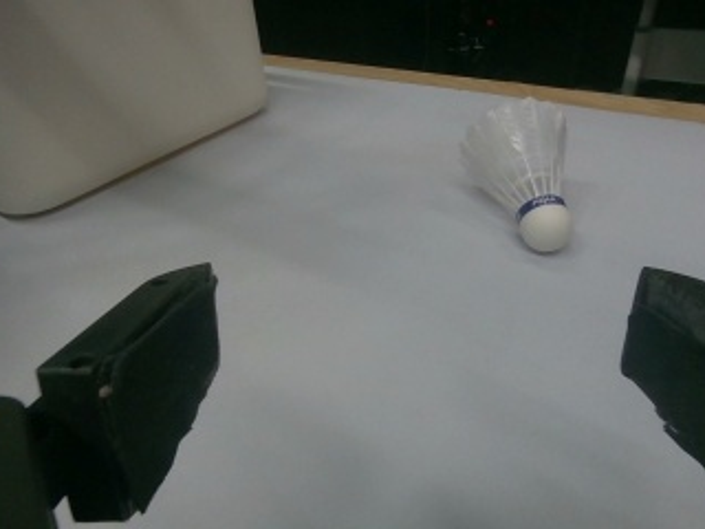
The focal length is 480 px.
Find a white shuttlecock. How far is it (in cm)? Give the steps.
Location: (514, 142)
Edges: (476, 179), (561, 173)
Apparent span = sqrt((561 - 476)^2 + (179 - 173)^2) = 85 px
Actual span ≈ 4.6 cm
Depth = focal length * actual span / apparent span = 480 * 4.6 / 85 = 26.0 cm
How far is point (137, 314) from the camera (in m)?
0.072
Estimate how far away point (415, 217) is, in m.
0.285
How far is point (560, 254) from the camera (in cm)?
24.7
